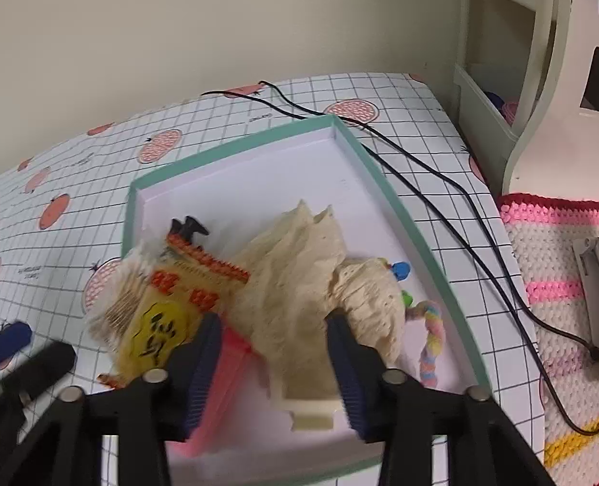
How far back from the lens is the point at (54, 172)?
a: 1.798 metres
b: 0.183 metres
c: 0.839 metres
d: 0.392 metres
d: 0.392 metres
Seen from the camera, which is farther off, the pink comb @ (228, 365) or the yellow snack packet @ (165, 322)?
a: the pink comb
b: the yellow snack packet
a: the pink comb
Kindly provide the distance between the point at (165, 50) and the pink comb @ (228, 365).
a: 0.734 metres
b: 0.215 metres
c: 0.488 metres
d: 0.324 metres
c: 0.488 metres
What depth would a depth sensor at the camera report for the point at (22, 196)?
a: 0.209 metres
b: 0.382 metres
b: 0.382 metres
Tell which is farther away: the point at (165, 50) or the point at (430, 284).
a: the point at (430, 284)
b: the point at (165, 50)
b: the point at (165, 50)
